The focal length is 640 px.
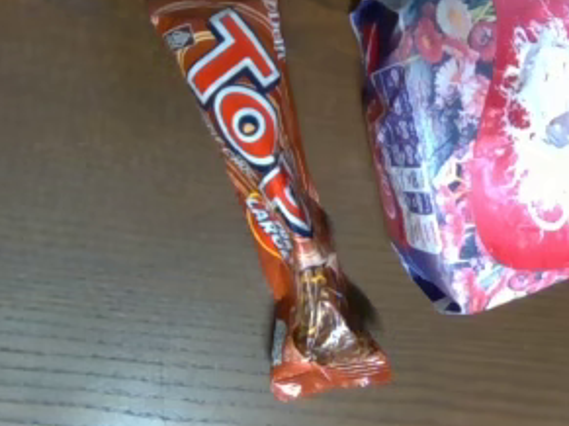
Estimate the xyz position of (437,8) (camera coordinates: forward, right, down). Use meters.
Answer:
(0.224, 0.054, -0.072)

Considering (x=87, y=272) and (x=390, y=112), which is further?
(x=87, y=272)

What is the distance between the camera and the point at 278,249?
0.254 m

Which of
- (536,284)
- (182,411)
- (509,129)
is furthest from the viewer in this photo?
(182,411)

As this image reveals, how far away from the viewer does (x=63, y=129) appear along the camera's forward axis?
25.6 centimetres

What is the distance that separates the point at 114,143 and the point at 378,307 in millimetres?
137

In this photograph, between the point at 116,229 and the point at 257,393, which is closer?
the point at 116,229

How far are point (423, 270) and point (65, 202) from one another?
0.146 metres

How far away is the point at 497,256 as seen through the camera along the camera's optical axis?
24.1 cm

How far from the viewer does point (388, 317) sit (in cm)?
29.7

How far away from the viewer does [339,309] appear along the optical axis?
0.259m

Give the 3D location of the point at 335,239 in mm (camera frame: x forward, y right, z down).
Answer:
(286, 24, 12)

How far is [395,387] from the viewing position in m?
0.303

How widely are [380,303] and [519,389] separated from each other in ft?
0.313

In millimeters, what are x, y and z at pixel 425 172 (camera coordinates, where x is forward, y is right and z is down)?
(232, 52, -15)

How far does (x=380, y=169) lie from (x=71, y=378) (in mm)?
156

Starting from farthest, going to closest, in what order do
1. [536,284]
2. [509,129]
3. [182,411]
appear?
1. [182,411]
2. [536,284]
3. [509,129]

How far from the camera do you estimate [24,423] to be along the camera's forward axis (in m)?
0.268

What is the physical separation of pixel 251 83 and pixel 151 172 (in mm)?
58

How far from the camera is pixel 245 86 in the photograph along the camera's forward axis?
0.241 metres

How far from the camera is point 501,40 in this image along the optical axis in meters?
0.226

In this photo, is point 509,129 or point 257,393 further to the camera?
point 257,393

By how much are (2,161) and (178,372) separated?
11.1 cm
